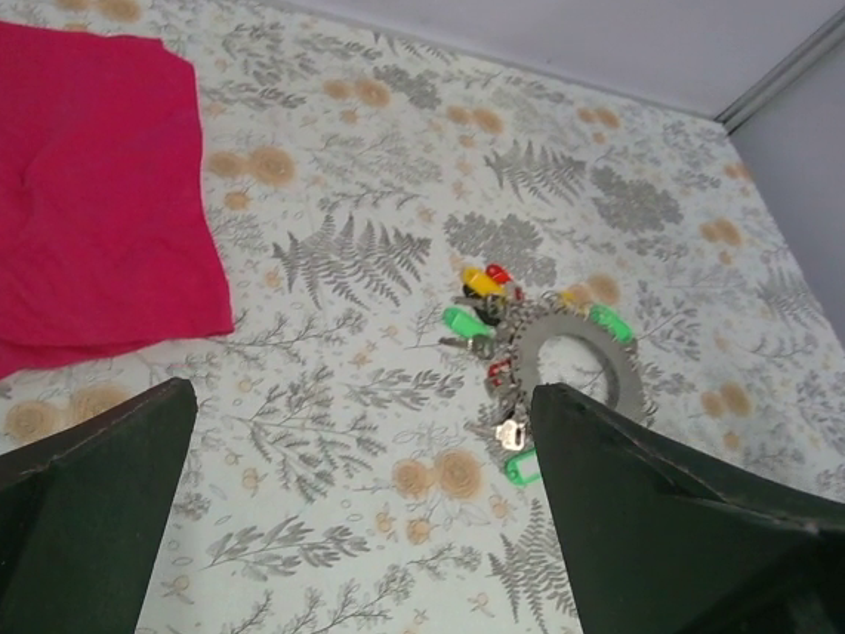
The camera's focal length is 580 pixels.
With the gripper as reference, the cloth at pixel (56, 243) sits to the left.
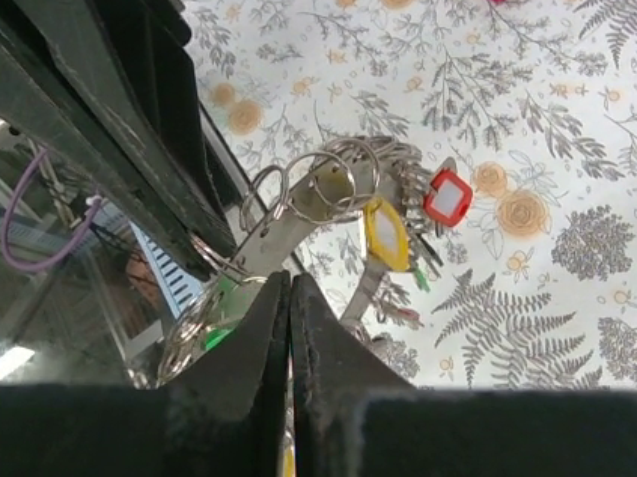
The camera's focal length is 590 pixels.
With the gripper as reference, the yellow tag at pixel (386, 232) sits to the right.
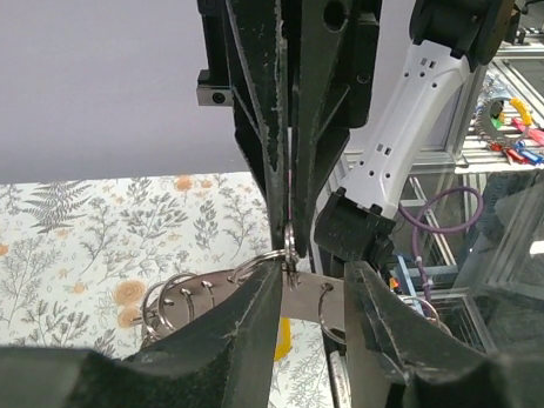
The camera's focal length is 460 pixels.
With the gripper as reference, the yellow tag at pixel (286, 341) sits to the left.
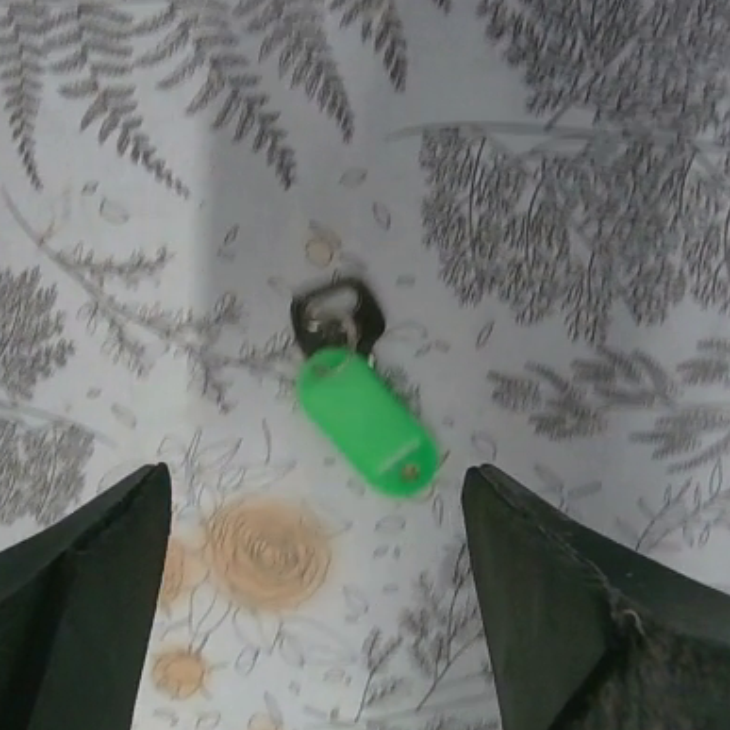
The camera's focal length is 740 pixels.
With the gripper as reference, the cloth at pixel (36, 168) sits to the left.
